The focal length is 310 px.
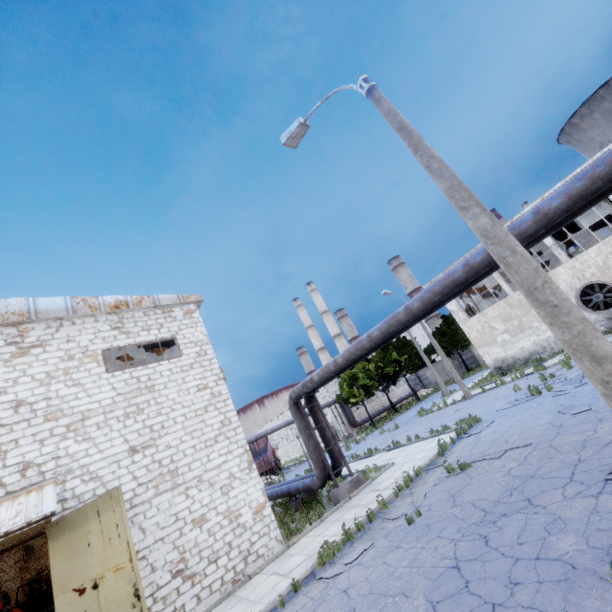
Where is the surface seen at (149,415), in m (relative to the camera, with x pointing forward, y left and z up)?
(11.66, 5.96, -4.17)

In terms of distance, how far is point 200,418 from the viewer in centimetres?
1252

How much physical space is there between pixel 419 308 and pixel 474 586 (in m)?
6.31

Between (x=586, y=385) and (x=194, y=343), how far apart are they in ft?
54.5

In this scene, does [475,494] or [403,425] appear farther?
[403,425]

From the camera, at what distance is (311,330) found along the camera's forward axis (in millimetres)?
75000

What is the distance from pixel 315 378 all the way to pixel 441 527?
7.11m

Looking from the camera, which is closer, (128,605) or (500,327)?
(128,605)

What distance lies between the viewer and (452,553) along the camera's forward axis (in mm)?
6148

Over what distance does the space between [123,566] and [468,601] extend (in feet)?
26.8

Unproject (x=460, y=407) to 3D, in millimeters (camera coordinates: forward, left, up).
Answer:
(21578, -10890, -7181)

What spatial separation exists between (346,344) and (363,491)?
179 feet

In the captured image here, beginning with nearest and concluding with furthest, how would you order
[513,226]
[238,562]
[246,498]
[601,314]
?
[513,226]
[238,562]
[246,498]
[601,314]

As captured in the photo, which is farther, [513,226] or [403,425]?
[403,425]

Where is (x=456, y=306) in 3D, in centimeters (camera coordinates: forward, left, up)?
(2762, -1360, -4)

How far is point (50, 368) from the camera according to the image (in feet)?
35.8

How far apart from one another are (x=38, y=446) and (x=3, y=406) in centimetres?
170

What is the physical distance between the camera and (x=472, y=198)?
5.03 meters

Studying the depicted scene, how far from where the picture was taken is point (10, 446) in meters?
9.34

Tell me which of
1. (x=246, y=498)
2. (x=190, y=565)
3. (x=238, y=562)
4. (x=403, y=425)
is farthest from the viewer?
(x=403, y=425)

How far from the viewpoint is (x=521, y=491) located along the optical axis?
7.08 metres

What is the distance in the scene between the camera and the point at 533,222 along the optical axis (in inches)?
274

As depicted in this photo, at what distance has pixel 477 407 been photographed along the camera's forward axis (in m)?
18.8
